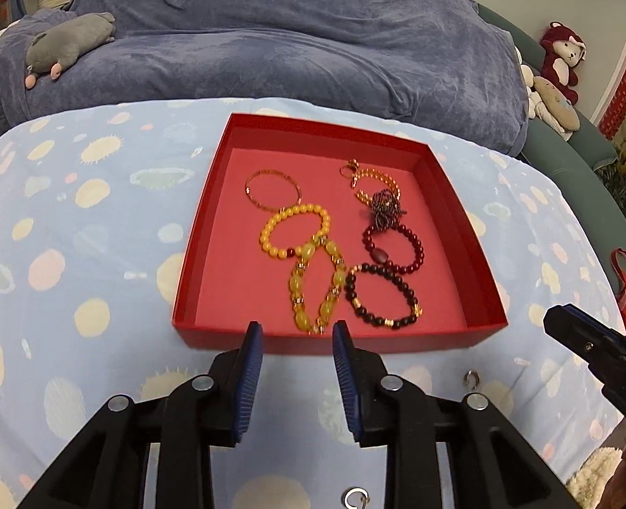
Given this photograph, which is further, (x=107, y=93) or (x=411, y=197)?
(x=107, y=93)

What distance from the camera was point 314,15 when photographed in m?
0.865

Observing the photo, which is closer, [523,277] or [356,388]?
[356,388]

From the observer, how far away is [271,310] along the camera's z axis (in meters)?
0.214

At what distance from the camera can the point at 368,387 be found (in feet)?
0.263

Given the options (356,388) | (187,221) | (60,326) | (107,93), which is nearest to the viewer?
(356,388)

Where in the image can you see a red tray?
(202, 249)

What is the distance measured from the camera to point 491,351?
0.227 meters

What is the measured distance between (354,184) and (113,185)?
0.273 m

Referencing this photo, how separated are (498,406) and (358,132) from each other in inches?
12.72

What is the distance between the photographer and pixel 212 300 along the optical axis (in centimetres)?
20.8

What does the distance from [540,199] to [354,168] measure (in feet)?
1.377

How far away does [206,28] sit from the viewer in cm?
84.5

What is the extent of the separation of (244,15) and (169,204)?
3.543 ft

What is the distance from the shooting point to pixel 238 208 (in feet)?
0.873

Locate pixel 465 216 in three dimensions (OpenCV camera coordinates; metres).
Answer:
(0.151, -0.037, 0.256)

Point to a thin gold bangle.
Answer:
(272, 190)

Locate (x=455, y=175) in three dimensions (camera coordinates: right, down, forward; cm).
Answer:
(21.8, -11.9, 39.1)

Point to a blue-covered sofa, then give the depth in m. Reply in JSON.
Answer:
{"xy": [296, 33], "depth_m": 0.864}

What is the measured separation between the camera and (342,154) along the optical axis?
1.105ft

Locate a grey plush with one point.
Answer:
(71,43)
